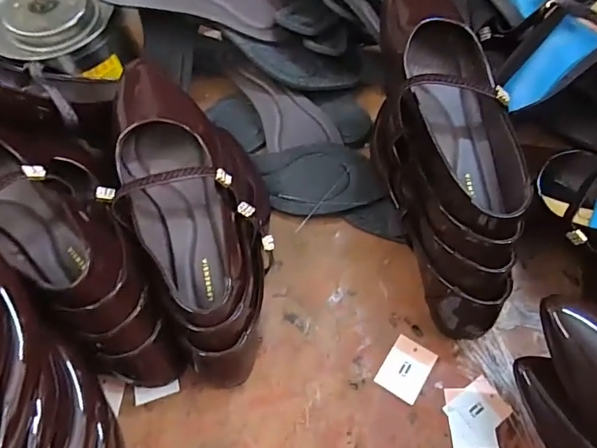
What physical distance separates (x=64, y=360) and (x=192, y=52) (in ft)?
1.189

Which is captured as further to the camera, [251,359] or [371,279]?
[371,279]

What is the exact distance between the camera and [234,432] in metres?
0.397

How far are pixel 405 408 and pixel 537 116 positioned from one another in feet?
1.187

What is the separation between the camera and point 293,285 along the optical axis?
45.6 cm

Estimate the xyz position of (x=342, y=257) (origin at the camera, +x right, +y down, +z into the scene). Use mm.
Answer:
(46, 35, 468)

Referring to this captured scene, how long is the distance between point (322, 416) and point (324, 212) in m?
0.199

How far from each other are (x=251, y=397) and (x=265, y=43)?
0.381 meters

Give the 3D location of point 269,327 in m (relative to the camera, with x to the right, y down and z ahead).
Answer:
(-0.027, 0.099, 0.438)

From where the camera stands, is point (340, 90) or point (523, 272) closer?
point (523, 272)

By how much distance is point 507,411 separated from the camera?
38.4 cm

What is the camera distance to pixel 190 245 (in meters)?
0.405

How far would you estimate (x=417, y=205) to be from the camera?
398mm

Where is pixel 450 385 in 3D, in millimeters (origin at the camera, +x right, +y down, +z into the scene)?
(136, 145, 400)

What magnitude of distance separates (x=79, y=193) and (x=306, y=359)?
0.247 meters

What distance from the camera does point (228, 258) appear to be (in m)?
0.380

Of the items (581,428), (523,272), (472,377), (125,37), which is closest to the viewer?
(581,428)

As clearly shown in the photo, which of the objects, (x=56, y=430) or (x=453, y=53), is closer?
(x=56, y=430)

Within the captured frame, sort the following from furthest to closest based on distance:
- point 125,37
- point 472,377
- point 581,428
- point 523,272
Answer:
1. point 125,37
2. point 523,272
3. point 472,377
4. point 581,428

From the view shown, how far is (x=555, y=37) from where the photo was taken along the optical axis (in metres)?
0.471

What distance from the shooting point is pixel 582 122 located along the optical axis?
48.7 centimetres

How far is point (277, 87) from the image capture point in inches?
21.35

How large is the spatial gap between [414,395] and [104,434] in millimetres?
257
